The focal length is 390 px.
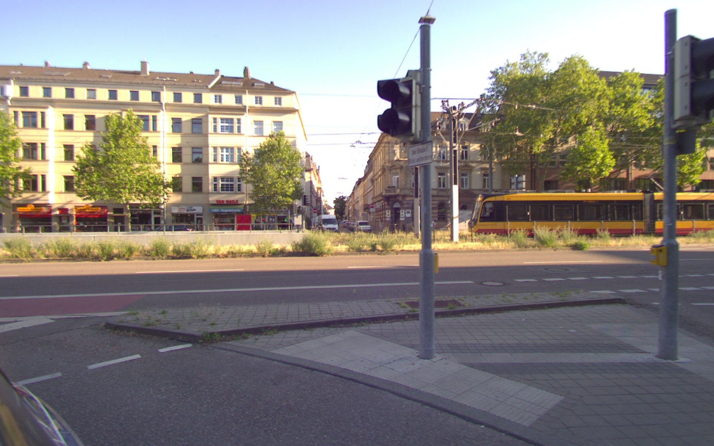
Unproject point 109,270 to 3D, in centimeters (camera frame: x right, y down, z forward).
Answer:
(-729, 137, 1146)

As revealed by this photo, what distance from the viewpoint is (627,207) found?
104 feet

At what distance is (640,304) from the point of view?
6.66 meters

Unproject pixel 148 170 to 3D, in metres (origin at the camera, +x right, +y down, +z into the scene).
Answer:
(-21.91, -5.31, 40.83)

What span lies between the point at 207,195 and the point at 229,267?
121 feet

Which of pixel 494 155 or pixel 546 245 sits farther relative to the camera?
pixel 494 155

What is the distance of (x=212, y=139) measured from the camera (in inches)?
1791

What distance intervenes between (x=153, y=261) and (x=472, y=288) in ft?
36.1

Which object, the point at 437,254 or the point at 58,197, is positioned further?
the point at 58,197

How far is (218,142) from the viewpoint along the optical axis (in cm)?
4560

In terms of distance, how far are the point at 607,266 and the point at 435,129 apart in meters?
11.0

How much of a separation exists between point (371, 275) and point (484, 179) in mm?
51061

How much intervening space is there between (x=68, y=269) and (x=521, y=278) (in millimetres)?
12806

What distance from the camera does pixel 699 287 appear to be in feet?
26.7

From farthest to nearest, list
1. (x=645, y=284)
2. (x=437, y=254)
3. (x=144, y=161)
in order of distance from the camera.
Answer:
(x=144, y=161) > (x=437, y=254) > (x=645, y=284)

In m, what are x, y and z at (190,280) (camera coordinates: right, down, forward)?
(-4.07, 1.38, 9.52)

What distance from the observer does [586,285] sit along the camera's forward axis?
8563mm

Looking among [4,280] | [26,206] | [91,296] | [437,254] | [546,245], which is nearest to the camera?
[91,296]

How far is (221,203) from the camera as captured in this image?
150 ft

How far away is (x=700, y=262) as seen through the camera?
13.0 m

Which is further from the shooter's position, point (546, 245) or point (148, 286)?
point (546, 245)

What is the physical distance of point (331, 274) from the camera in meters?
10.5

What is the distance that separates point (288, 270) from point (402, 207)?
40890 millimetres
